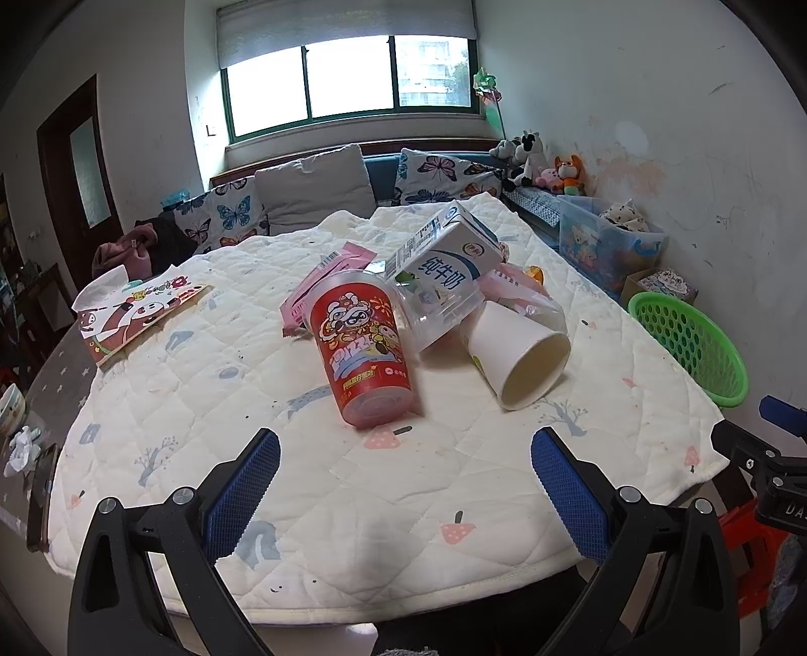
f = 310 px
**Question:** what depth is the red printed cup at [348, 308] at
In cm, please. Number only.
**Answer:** 24.5

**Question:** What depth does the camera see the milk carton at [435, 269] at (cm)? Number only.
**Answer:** 28.8

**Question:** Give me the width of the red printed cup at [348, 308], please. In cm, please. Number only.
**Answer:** 6.3

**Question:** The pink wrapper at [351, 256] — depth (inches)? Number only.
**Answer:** 13.4

